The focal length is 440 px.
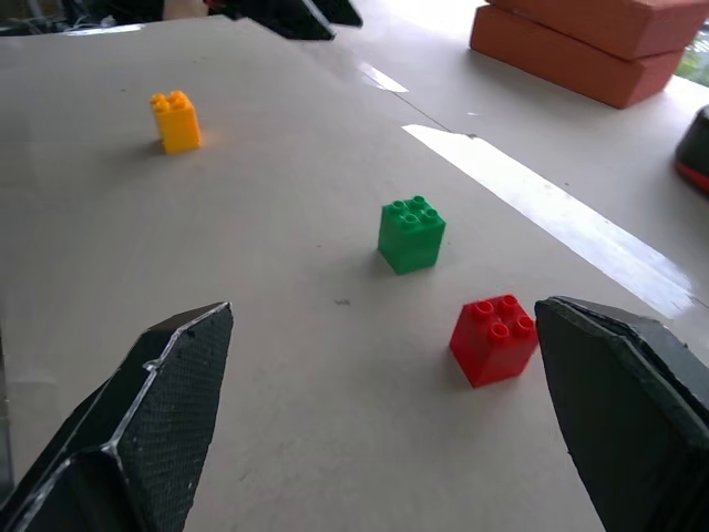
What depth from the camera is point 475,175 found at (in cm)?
38.5

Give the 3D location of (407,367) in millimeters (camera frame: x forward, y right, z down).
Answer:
(239, 32, 56)

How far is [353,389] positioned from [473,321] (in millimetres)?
72

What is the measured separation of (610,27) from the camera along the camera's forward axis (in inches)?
18.77

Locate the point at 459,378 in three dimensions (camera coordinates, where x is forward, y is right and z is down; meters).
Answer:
(0.235, 0.060, 0.061)

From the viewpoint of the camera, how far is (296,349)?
9.70 inches

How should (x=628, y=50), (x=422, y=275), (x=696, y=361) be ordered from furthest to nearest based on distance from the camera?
(x=628, y=50) > (x=422, y=275) > (x=696, y=361)

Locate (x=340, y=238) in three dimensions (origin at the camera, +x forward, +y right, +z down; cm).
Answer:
(31.7, -0.6, -2.0)

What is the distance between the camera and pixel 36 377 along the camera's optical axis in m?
0.227

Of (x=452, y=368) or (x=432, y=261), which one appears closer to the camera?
(x=452, y=368)

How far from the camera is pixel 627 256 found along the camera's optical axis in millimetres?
316

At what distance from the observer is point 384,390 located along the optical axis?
22.9cm

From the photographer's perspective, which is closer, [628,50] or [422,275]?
[422,275]

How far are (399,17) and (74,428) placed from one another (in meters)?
0.801

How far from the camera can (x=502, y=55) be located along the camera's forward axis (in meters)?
0.593

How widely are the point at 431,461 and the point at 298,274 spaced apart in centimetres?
14.2

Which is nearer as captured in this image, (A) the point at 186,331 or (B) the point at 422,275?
(A) the point at 186,331

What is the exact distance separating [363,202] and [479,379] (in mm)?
174

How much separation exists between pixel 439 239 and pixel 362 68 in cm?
36.0

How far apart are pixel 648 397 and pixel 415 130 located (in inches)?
16.17

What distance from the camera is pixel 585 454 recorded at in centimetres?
7.6

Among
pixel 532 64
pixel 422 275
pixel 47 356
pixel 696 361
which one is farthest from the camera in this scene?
pixel 532 64

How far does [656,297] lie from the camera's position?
287 mm
